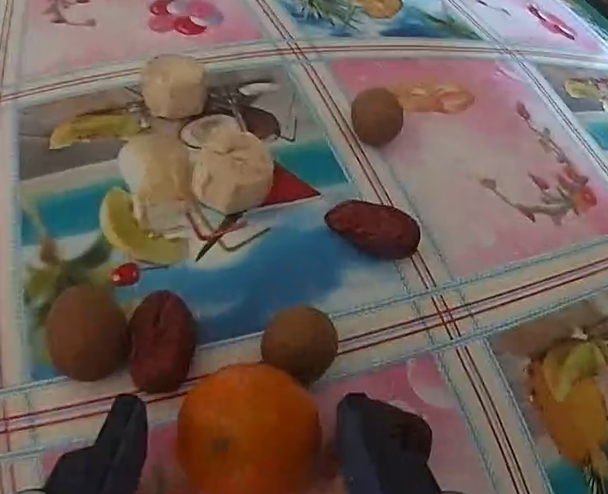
What's the depth to the tabletop at (x=493, y=167)? Roughly is fine.
around 21 centimetres

i need the depth for the orange at (x=249, y=436)
Roughly is fine.
around 10 centimetres

Which one's nearer, the surface at (x=225, y=287) or the red date at (x=162, y=341)?
the red date at (x=162, y=341)

